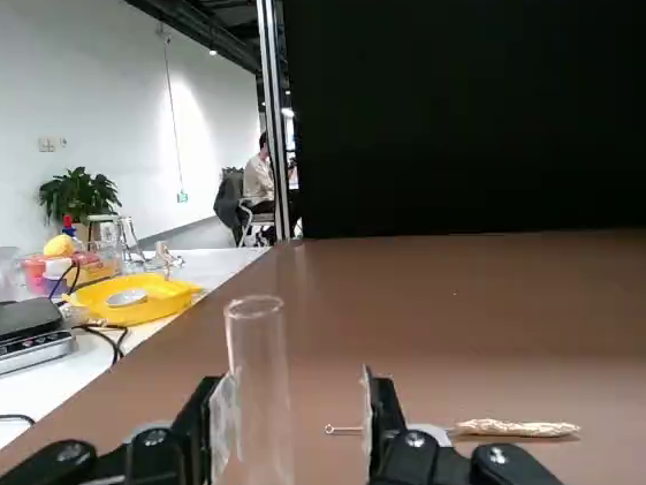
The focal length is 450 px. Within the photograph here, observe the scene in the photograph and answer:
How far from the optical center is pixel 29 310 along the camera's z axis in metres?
0.650

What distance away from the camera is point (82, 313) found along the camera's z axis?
2.096ft

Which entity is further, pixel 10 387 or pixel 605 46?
pixel 605 46

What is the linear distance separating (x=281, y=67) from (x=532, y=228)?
79.8 cm

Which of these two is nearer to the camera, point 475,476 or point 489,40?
point 475,476

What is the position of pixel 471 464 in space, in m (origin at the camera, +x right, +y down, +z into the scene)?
(0.034, 0.051, 0.101)

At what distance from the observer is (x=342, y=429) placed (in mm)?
369

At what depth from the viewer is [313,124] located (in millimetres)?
1239

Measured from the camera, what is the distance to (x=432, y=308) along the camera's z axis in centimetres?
64.4

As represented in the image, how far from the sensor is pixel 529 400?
0.389 metres

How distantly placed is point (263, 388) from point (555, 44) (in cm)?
124.1

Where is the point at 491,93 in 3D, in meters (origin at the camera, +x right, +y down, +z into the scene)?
(0.430, -0.380, 1.146)

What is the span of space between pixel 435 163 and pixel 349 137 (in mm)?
243

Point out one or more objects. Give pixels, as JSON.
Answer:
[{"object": "seated person", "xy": [257, 182]}]

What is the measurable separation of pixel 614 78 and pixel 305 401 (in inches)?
44.52

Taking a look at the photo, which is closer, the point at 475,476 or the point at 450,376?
the point at 475,476

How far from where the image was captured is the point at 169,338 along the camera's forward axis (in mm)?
600

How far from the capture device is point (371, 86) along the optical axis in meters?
1.196
